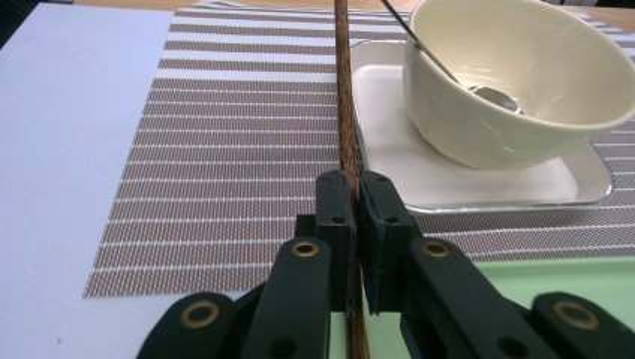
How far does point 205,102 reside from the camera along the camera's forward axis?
219 millimetres

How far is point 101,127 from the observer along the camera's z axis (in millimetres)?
199

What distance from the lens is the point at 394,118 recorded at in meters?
0.226

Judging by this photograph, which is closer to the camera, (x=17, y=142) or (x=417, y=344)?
(x=417, y=344)

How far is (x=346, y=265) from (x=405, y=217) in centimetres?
1.8

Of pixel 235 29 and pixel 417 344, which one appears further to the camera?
pixel 235 29

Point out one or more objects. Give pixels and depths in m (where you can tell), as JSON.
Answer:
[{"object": "thin brown chopstick", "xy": [345, 96]}, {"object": "white square plate", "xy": [485, 183], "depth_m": 0.199}]

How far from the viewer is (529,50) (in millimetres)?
210

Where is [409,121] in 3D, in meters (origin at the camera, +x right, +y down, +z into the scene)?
(0.064, -0.039, 0.225)

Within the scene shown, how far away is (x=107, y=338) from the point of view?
136 mm

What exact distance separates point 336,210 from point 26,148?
0.665 ft

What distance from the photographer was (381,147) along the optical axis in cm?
20.9

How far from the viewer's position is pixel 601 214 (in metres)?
0.195

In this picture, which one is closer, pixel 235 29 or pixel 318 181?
pixel 318 181

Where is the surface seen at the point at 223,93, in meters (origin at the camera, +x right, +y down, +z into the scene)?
(-0.065, -0.060, 0.226)

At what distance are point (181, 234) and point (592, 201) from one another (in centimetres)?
22.7

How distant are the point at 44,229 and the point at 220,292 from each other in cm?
9.5

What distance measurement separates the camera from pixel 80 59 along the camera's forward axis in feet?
0.766
